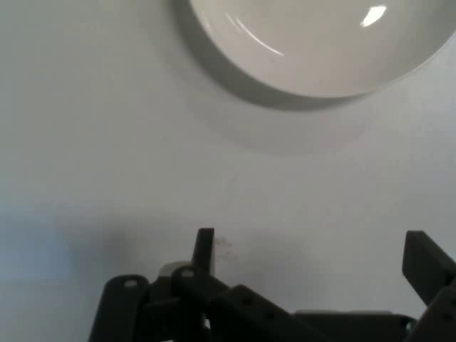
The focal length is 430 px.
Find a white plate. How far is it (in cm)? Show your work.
Position in the image: (320, 50)
Opposite edges: (218, 48), (440, 48)
Size in the image = 440 - 218 = 222 px
True size ~ 13.6 cm
Depth = focal length * true size / size in the image = 430 * 13.6 / 222 = 26.3 cm
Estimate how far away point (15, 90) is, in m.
0.296
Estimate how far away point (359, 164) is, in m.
0.293
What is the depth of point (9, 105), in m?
0.296
